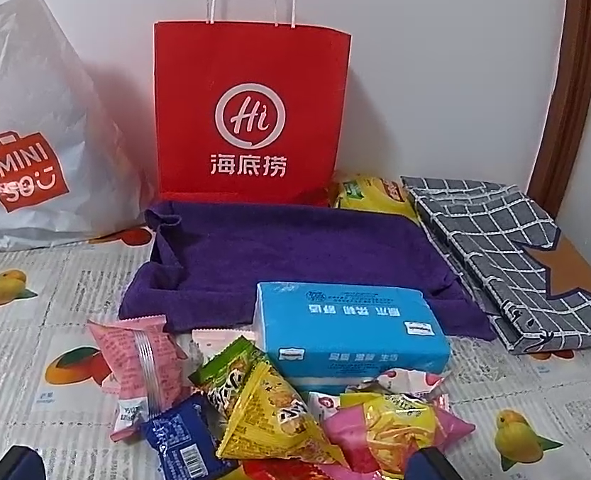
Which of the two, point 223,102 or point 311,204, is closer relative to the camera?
point 223,102

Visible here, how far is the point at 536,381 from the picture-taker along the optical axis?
1.295ft

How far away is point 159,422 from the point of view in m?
0.267

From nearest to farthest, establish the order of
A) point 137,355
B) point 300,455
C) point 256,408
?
point 300,455
point 256,408
point 137,355

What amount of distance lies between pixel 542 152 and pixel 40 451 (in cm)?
90.3

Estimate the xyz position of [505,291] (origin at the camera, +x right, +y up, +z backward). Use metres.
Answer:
(0.240, -0.048, -0.454)

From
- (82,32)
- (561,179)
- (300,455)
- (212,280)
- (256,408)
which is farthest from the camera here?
(561,179)

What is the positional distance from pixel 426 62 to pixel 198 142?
391mm

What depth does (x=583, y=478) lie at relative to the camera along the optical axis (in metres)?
0.284

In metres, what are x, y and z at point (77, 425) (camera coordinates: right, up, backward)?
(-0.162, -0.136, -0.276)

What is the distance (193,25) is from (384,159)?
382mm

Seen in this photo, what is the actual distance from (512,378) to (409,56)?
0.491 m

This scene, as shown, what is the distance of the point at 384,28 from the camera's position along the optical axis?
0.607 meters

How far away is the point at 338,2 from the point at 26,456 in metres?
0.653

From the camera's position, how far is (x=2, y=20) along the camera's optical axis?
32.2cm

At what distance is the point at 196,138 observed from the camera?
523mm

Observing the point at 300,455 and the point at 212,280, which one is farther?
the point at 212,280

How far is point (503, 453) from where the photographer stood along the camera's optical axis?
0.308 metres

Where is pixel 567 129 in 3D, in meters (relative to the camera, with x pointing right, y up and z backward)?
(0.519, 0.234, -0.699)

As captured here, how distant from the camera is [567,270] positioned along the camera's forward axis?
55.7cm

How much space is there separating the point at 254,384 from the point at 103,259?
0.289m

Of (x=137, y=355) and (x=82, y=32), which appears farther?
(x=82, y=32)

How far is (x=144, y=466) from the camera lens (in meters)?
0.259
